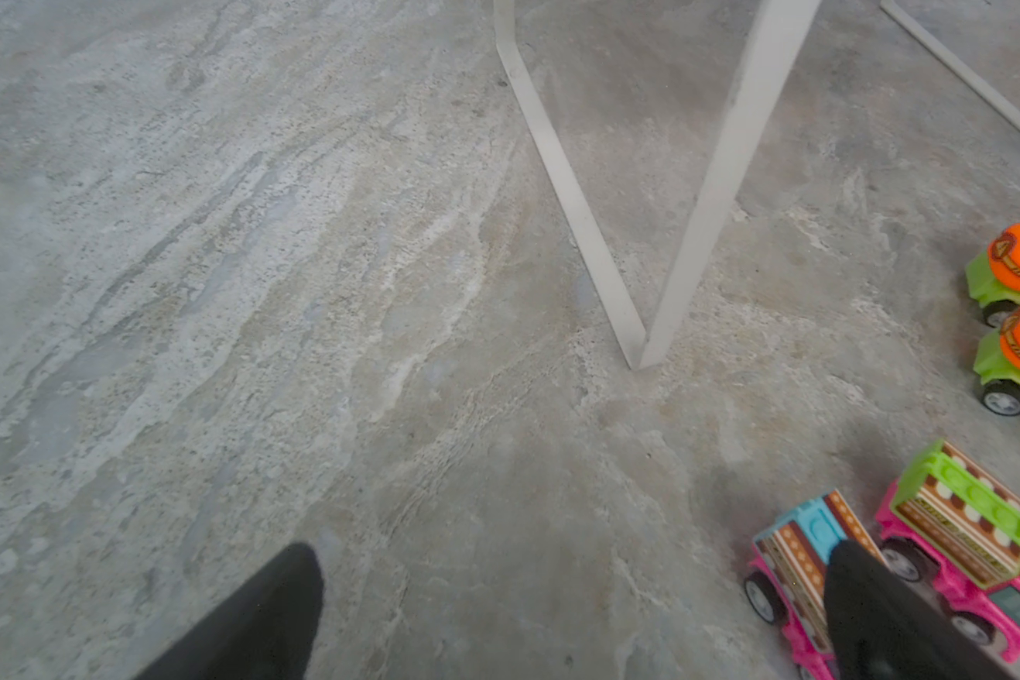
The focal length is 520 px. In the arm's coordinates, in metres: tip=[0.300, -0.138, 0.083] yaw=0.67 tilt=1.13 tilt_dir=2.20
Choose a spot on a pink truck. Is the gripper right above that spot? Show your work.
Pink truck: at (799, 567)
Where the gripper would land: (548, 622)
Error right in the image ≈ 0.064 m
Error up in the image ≈ 0.009 m
Image right, in the arm's axes = (cos(yaw), sin(yaw)) = (cos(0.67), sin(0.67)) = (0.784, 0.621)
Image up, in the arm's axes = (-sin(yaw), cos(yaw)) = (-0.621, 0.784)
Move = error right × image right + error up × image up = 0.064 × (0.784, 0.621) + 0.009 × (-0.621, 0.784) = (0.045, 0.047) m
Goal = tip + move = (0.300, -0.138) + (0.045, 0.047) = (0.345, -0.091) m
Distance to move = √(0.045² + 0.047²) = 0.065 m
Lined up (within 0.02 m)? 0.065 ≥ 0.02, so no
